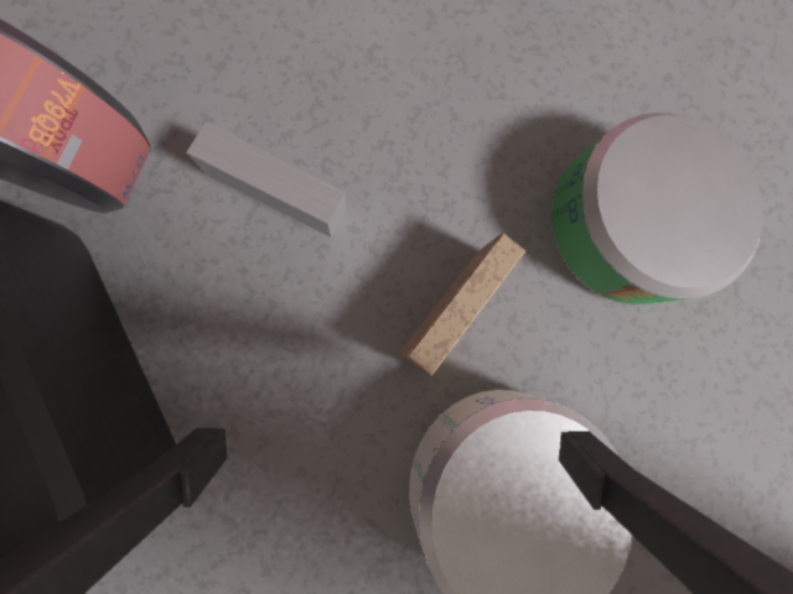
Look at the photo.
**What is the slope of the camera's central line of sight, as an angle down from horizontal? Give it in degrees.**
81°

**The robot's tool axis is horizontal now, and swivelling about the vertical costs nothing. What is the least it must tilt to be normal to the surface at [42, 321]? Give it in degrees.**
0°

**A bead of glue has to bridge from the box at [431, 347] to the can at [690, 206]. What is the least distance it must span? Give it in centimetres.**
2.9 cm

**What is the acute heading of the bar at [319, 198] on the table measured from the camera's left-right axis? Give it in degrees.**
26°

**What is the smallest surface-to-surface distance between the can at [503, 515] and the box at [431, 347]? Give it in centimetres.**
2.1 cm

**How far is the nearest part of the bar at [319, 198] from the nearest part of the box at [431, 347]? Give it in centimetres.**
5.9 cm

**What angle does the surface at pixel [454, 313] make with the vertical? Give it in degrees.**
90°

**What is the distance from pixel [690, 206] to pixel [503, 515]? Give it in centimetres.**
14.9 cm

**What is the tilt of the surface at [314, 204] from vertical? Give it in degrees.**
90°

